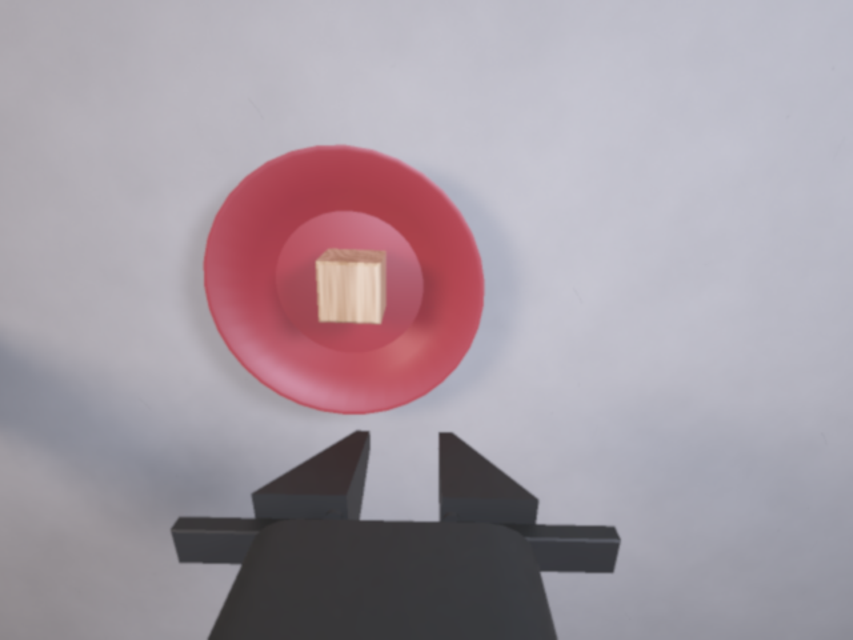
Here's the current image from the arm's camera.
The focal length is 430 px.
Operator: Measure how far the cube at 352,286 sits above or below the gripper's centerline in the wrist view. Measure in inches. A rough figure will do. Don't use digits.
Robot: up by two inches
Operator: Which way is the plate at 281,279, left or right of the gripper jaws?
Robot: left
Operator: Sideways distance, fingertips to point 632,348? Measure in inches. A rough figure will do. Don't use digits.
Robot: right by six inches
